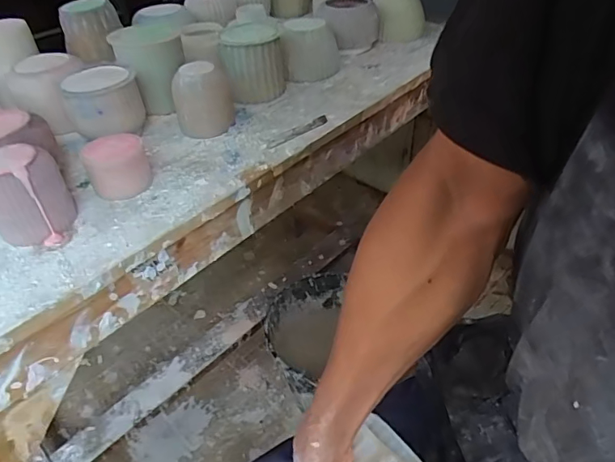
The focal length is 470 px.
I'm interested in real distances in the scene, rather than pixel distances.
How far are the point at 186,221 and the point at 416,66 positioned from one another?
0.484 m

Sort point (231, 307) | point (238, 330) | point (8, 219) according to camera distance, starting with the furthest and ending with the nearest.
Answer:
point (231, 307), point (238, 330), point (8, 219)

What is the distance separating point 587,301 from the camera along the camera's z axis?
0.212 meters

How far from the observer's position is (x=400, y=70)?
2.471ft

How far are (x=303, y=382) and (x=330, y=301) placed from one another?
0.847ft

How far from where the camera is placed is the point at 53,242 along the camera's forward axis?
46.8 cm

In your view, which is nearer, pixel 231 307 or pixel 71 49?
pixel 71 49

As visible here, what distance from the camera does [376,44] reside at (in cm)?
82.8

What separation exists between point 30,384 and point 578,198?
0.478 metres

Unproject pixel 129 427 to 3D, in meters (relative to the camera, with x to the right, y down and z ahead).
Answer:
(-0.361, 0.397, 0.943)

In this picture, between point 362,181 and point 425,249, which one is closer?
point 425,249

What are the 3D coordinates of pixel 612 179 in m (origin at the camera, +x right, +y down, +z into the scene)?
(0.125, -0.021, 0.190)

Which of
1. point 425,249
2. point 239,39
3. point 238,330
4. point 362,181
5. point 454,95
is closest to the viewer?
point 454,95

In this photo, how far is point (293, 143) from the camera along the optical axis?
1.939ft

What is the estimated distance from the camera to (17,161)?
43.5 centimetres

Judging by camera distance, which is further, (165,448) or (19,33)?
(165,448)

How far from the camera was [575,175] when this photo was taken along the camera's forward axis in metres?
0.213

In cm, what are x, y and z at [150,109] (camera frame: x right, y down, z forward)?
(-22.4, -17.3, 66.6)

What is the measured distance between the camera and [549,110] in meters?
0.216

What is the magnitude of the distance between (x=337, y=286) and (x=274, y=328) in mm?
185

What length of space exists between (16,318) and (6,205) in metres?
0.110

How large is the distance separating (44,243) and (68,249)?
2.8cm

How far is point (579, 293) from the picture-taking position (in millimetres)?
217
